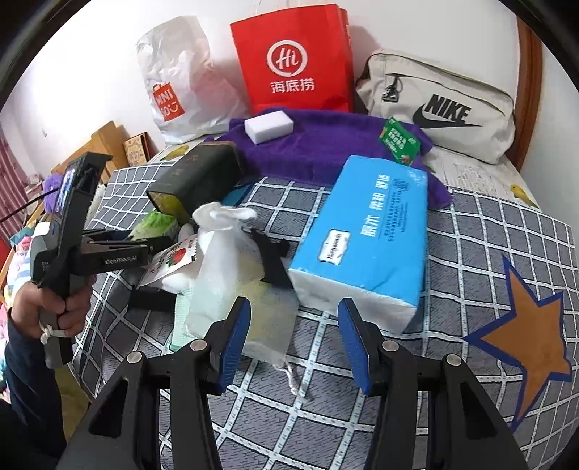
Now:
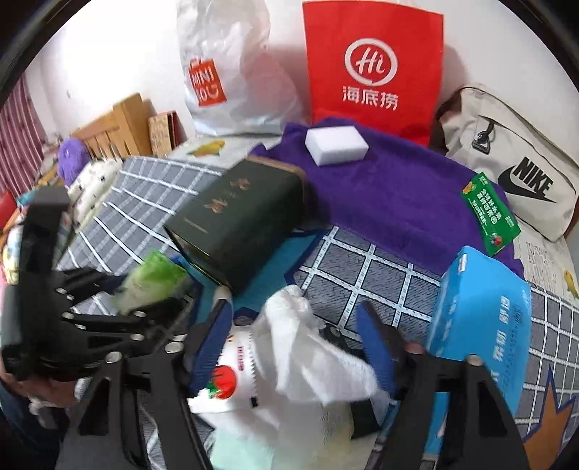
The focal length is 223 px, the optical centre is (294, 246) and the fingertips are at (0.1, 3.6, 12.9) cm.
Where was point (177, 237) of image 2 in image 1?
[153, 195]
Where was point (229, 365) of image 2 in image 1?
[183, 248]
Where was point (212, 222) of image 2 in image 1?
[175, 180]
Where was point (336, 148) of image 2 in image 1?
[267, 127]
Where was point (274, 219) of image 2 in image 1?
[216, 176]
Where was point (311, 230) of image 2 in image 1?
[247, 182]
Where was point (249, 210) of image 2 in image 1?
[197, 170]
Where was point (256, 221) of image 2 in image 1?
[201, 175]
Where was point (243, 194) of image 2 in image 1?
[194, 162]
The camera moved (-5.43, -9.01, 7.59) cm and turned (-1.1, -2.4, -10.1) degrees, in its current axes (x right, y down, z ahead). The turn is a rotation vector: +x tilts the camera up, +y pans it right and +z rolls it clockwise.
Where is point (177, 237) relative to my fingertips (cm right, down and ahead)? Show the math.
In image 1: (153, 195)
Lens distortion: too large to triangulate
Estimated depth ≈ 16.7 cm
Right of the camera ≈ -9.7 cm
Down from the camera ≈ -0.7 cm
From the fingertips = (right, down, depth) - fingertips = (-9.7, -0.7, 16.7) - (0.1, 3.6, 12.9) = (-9.8, -4.3, 3.8) cm
If I closed now, would that point be between the fingertips? no
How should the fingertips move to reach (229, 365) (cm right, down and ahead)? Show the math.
In image 1: (183, 248)
Lens distortion: too large to triangulate
Estimated depth ≈ 11.5 cm
Right of the camera ≈ -3.9 cm
Down from the camera ≈ 7.1 cm
From the fingertips = (right, down, depth) - fingertips = (-3.9, 7.1, 11.5) - (0.1, 3.6, 12.9) = (-4.0, 3.5, -1.4) cm
If I closed now, would that point be between the fingertips? no
